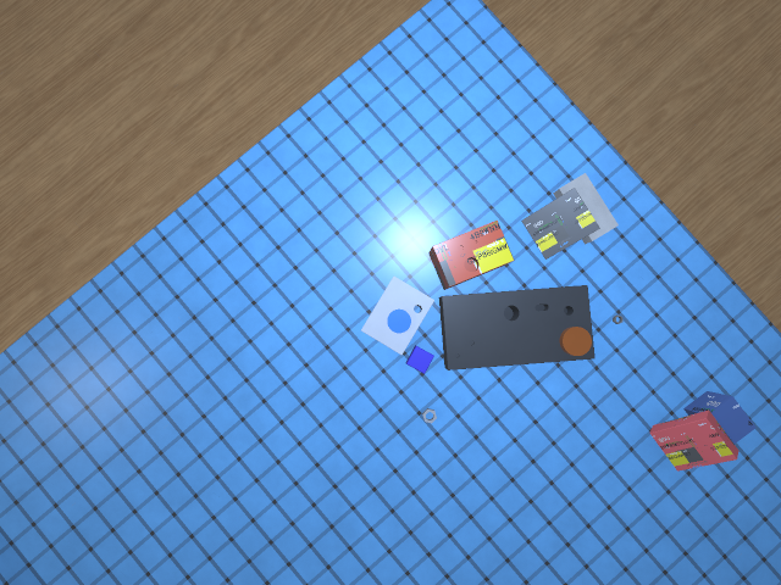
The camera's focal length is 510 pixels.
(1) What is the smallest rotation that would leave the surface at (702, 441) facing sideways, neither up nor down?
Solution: 42 deg
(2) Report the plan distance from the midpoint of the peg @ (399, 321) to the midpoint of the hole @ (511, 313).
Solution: 0.17 m
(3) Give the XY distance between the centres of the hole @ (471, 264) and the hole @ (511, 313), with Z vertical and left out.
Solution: 0.09 m
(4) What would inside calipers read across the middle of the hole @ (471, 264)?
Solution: 0.02 m
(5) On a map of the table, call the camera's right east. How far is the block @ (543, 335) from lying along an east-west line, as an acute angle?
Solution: 4 deg
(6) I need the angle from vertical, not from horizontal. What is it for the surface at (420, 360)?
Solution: 90 deg
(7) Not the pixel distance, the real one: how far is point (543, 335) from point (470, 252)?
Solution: 0.17 m
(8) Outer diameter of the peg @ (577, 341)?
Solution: 0.04 m
